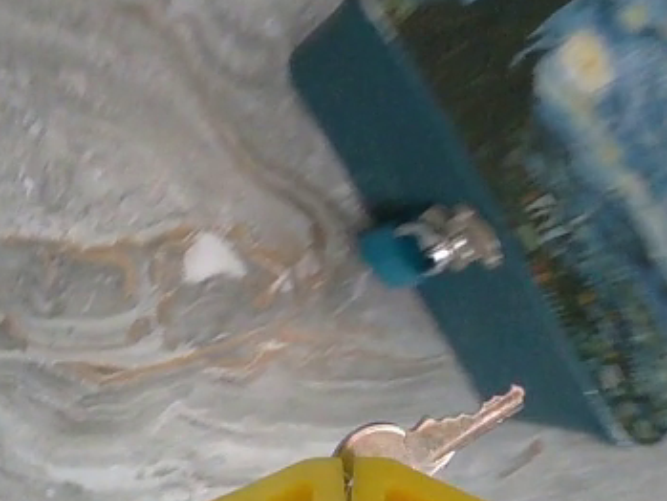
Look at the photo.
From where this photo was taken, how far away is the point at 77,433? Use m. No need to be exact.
0.24

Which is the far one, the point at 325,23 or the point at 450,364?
point at 450,364

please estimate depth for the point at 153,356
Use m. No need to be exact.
0.25

